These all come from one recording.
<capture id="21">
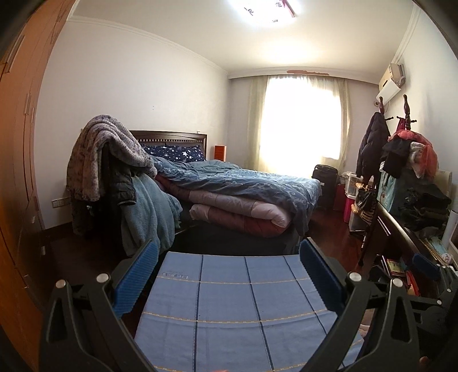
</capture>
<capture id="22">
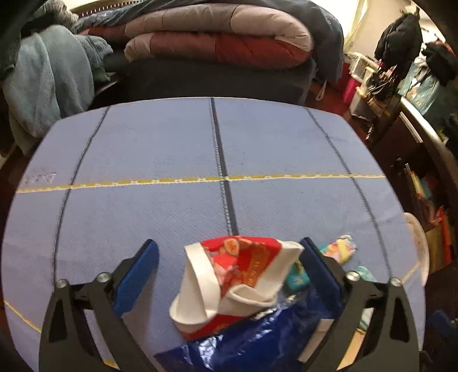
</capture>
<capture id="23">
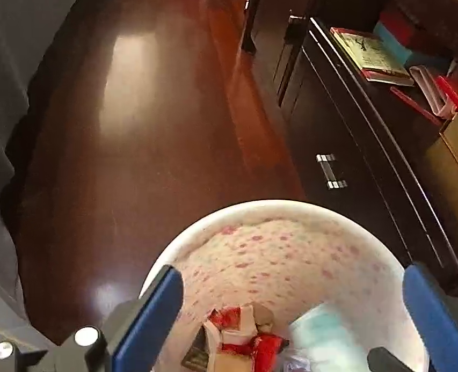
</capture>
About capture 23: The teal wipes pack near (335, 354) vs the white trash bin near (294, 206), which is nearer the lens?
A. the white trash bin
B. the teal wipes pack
A
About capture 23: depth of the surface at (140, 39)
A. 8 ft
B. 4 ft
B
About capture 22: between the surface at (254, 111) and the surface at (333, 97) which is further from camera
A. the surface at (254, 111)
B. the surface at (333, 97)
B
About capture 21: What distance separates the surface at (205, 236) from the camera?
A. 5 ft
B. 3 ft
B
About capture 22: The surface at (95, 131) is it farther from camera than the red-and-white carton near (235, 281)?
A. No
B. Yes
B
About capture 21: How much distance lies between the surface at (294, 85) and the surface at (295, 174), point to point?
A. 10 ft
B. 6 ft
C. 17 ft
B
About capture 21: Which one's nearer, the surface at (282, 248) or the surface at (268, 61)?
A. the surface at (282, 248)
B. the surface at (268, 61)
A
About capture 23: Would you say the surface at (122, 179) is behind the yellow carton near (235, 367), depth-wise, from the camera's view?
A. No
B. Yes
B
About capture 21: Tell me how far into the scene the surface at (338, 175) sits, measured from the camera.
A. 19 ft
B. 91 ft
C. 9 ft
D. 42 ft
C
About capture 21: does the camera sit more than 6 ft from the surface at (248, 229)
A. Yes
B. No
B
